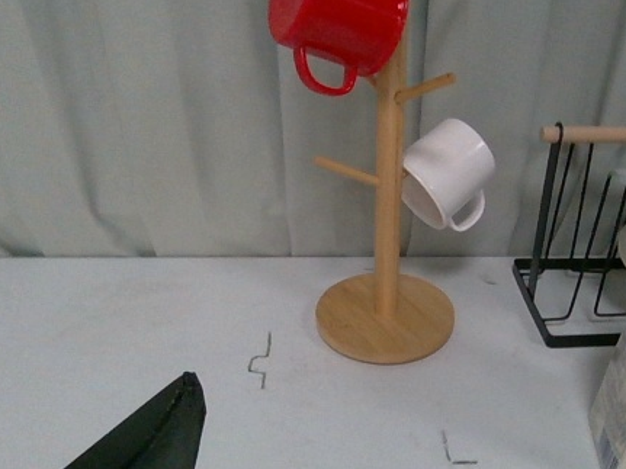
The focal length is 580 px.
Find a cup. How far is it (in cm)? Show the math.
Position in the image: (337, 3)
Endpoints: (269, 1), (398, 42)
Apparent span = √((398 − 269)² + (42 − 1)²) = 135 px
True span ≈ 8.8 cm
Depth = focal length × true span / apparent span = 580 × 8.8 / 135 = 37.8 cm
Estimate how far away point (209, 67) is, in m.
0.492
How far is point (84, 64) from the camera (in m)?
0.495
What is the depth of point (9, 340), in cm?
50.6
